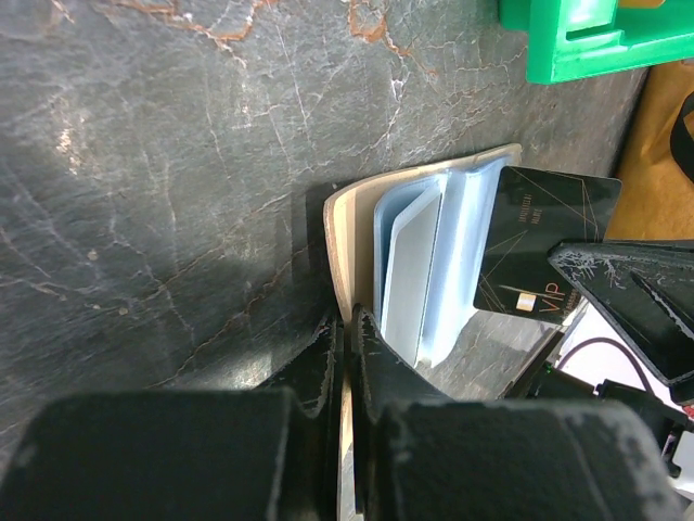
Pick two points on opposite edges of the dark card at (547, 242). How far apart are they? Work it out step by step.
Real size ≈ 7.7 cm
Opposite edges: (532, 317), (561, 174)
Size in the image = √((561 − 532)² + (317 − 174)²) = 146 px
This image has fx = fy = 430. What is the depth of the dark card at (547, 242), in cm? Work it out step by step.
Depth = focal length × real size / size in the image = 430 × 7.7 / 146 = 22.7 cm
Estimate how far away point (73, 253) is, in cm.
8.0
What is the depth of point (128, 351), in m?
0.095
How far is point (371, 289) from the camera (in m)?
0.151
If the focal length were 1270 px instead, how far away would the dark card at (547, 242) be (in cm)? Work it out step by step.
Depth = focal length × real size / size in the image = 1270 × 7.7 / 146 = 67.0 cm
